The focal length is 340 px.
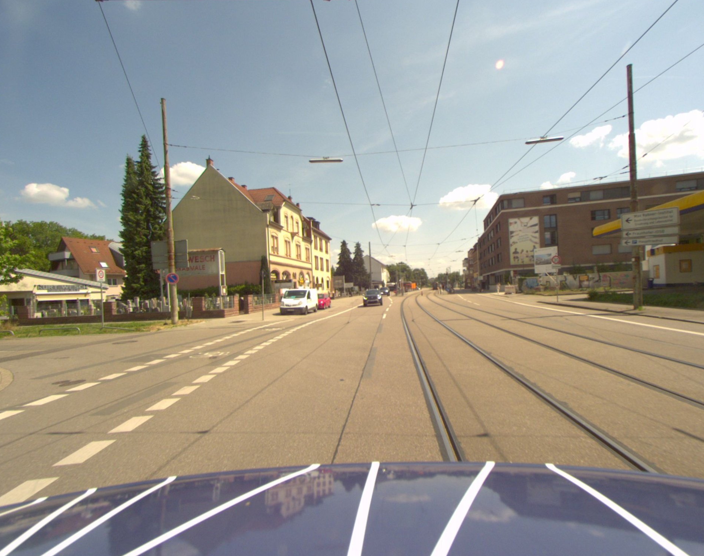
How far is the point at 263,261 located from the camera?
3707 cm

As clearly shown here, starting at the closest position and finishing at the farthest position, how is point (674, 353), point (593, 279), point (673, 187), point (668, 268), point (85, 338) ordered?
point (674, 353)
point (85, 338)
point (668, 268)
point (593, 279)
point (673, 187)

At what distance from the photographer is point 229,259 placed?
3870cm

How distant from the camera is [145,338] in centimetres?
1446

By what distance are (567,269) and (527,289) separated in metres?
19.5

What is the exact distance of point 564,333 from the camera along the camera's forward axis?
10.2m

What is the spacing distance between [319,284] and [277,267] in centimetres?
994

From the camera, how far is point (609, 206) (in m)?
54.0

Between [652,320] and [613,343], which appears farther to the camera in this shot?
[652,320]

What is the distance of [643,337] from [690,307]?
8.37 metres

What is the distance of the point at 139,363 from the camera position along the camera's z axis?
9.12m

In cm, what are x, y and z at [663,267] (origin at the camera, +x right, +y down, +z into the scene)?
(2680, -93, 2723)

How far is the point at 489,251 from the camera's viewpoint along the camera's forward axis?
256 ft

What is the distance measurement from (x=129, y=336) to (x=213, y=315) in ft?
21.9

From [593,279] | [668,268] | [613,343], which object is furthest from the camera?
[593,279]

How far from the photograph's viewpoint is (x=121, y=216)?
3901 centimetres

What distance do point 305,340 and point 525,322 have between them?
29.5 feet

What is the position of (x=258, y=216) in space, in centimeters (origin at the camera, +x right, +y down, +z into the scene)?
(-1003, -664, 3818)

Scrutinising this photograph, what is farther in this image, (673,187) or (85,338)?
(673,187)

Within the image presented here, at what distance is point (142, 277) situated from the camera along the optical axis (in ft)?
124

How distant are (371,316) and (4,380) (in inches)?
592

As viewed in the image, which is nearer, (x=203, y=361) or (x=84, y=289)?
(x=203, y=361)

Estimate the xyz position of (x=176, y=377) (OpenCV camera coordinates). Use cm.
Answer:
(-365, 208, 729)
